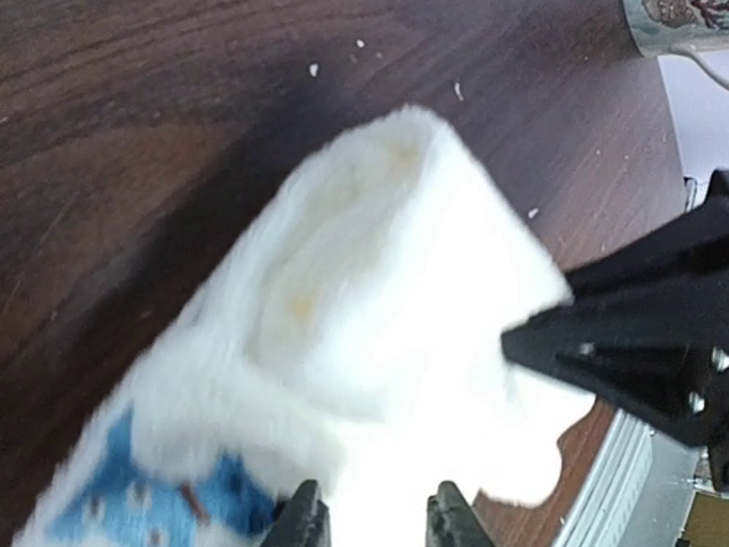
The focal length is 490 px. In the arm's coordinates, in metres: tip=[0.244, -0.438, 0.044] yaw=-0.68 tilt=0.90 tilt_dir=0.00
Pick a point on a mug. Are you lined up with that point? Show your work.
Mug: at (677, 8)
Going straight down, the gripper lands at: (337, 485)
Gap right in the image ≈ 0.317 m
Gap up in the image ≈ 0.269 m
Image right, in the arm's axes = (cos(yaw), sin(yaw)) = (cos(-0.68), sin(-0.68)) = (0.778, -0.629)
Image up, in the arm's axes = (-sin(yaw), cos(yaw)) = (0.629, 0.778)
Move = gap right × image right + gap up × image up = 0.317 × (0.778, -0.629) + 0.269 × (0.629, 0.778) = (0.416, 0.010) m
Target = tip + move = (0.244, -0.438) + (0.416, 0.010) = (0.660, -0.428) m
Length of the move = √(0.416² + 0.010²) = 0.416 m
Lined up (within 0.02 m)? 0.416 ≥ 0.02, so no
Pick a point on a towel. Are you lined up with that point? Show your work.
Towel: at (334, 358)
Going straight down, the gripper lands at: (337, 485)
Gap right in the image ≈ -0.005 m
Gap up in the image ≈ 0.030 m
Image right, in the arm's axes = (cos(yaw), sin(yaw)) = (cos(-0.68), sin(-0.68)) = (0.778, -0.629)
Image up, in the arm's axes = (-sin(yaw), cos(yaw)) = (0.629, 0.778)
Move = gap right × image right + gap up × image up = -0.005 × (0.778, -0.629) + 0.030 × (0.629, 0.778) = (0.015, 0.026) m
Target = tip + move = (0.244, -0.438) + (0.015, 0.026) = (0.259, -0.412) m
Length of the move = √(0.015² + 0.026²) = 0.030 m
Lined up (within 0.02 m)? 0.030 ≥ 0.02, so no
